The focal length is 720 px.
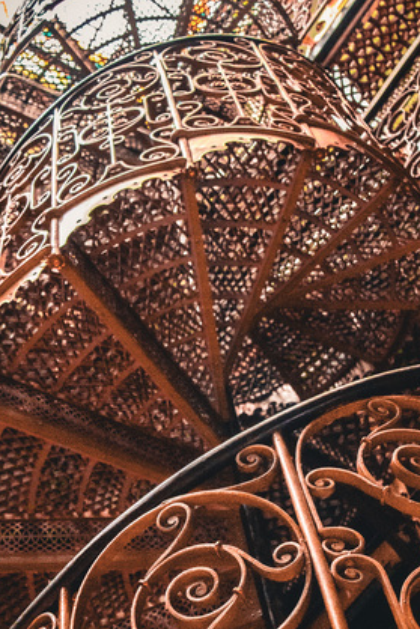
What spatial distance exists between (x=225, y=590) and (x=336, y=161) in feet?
8.05

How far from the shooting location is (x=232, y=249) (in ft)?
14.5

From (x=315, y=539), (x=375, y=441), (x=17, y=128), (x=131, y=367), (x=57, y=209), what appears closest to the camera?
(x=315, y=539)

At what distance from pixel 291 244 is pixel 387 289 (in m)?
0.64

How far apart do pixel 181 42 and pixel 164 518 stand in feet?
10.4

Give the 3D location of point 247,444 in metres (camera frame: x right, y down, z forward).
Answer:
(0.12, 0.42, 2.34)

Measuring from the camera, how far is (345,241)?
4235 millimetres

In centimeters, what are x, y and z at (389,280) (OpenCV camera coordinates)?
(108, -20, 431)

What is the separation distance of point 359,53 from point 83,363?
4601 millimetres

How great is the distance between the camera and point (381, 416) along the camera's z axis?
8.07 feet

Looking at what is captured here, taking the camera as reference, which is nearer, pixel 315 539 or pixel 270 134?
pixel 315 539

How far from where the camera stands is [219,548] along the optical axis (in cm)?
196

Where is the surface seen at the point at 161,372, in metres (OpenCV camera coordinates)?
(-0.26, 0.31, 3.81)

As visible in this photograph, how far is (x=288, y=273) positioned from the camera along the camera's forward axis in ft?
14.8

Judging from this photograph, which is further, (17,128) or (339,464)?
(17,128)

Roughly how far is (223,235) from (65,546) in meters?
2.02

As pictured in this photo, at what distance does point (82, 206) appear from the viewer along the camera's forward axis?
10.8 ft

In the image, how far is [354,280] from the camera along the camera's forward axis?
440cm

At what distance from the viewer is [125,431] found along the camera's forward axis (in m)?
3.86

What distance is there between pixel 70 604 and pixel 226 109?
3.74m

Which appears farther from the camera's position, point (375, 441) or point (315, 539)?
point (375, 441)

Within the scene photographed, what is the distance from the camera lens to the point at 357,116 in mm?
4432

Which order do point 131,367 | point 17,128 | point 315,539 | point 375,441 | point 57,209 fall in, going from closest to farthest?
point 315,539 < point 375,441 < point 57,209 < point 131,367 < point 17,128
